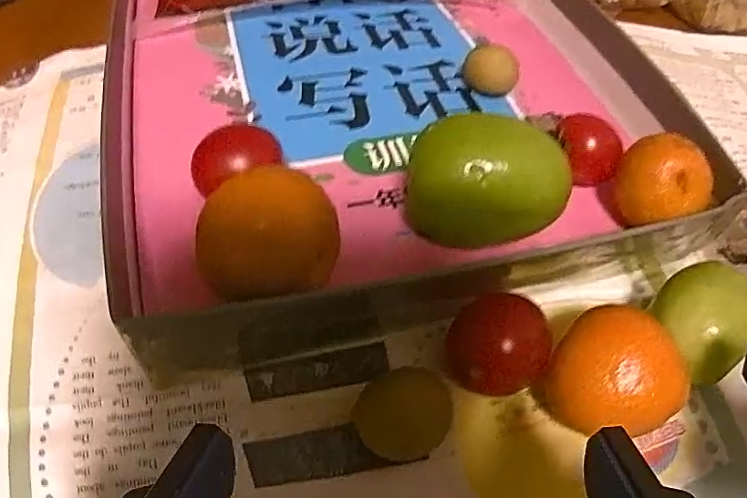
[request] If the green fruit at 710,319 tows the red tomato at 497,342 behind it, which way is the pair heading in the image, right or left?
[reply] Right
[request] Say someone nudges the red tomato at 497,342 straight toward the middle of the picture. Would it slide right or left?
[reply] Left
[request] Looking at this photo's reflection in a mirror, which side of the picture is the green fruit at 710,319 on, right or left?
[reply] Left
